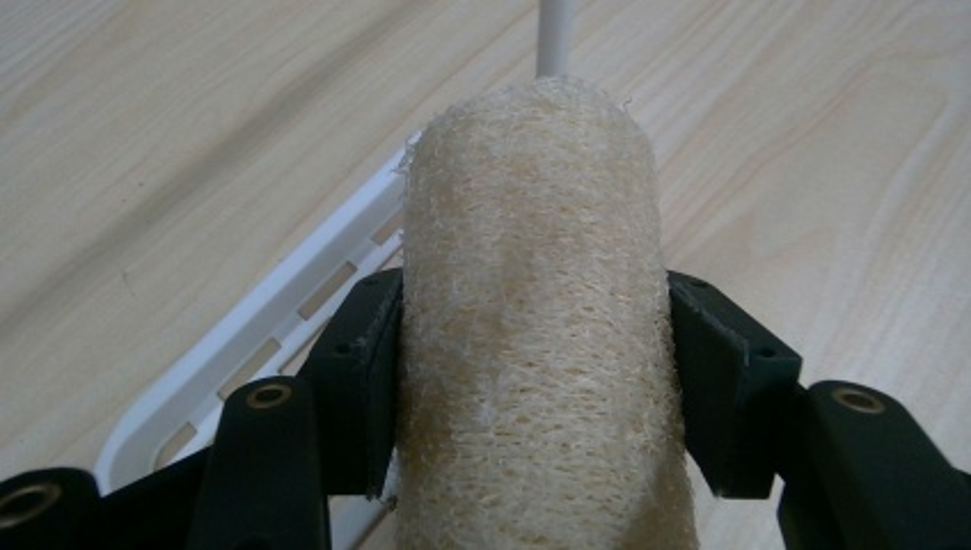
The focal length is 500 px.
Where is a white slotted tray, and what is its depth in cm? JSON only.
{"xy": [273, 321], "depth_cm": 14.4}
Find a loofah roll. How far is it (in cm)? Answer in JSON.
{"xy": [541, 443], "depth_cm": 5.5}
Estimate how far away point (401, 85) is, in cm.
18.3
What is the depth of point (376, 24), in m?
0.194
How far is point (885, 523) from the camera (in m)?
0.047
